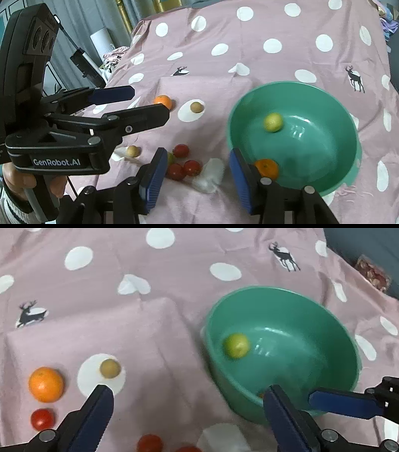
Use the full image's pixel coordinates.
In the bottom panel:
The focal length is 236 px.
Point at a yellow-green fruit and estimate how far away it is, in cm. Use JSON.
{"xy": [236, 345], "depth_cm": 31.9}
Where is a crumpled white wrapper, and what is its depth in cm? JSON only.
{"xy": [224, 450], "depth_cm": 21.9}
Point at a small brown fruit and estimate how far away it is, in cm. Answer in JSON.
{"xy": [109, 368], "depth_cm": 28.8}
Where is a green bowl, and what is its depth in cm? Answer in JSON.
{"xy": [306, 365], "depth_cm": 33.0}
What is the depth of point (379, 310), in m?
0.513
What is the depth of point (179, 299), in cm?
41.6
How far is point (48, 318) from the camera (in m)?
0.355
